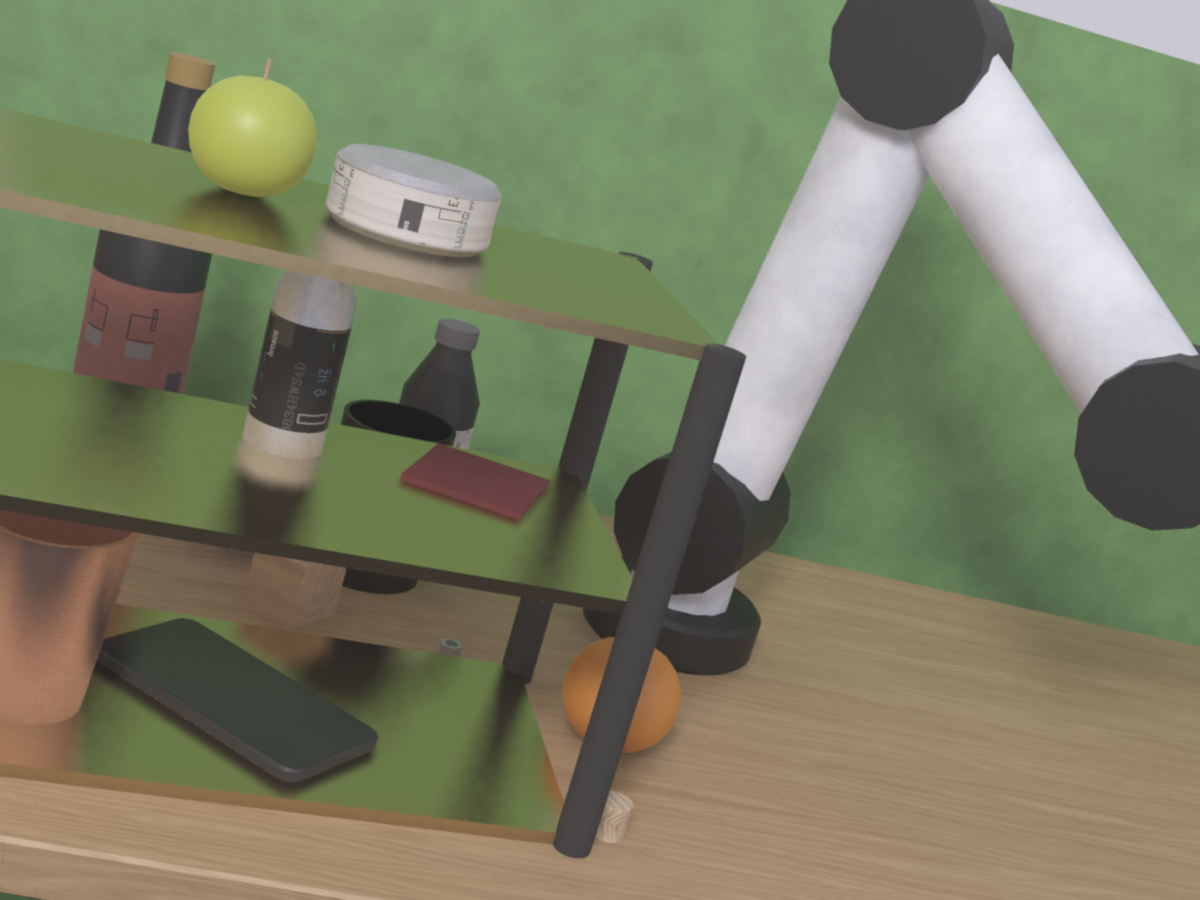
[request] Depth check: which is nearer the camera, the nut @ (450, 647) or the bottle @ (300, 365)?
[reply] bottle
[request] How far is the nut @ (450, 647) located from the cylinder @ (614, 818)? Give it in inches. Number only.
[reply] 8.0
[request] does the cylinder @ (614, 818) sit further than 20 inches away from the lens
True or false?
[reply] true
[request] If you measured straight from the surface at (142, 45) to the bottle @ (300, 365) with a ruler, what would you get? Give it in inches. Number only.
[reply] 22.8
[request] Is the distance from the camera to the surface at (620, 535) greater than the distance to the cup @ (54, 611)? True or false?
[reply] true
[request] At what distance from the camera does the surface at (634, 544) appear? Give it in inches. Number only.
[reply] 42.7
